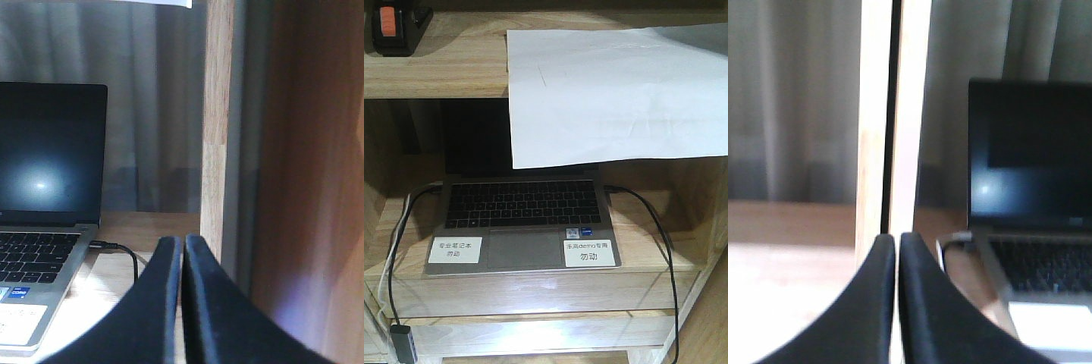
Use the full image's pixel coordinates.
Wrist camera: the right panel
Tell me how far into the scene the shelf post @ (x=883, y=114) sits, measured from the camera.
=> 9.4 inches
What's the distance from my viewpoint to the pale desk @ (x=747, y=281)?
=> 15.7 inches
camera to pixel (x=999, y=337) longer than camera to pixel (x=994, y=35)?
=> nope
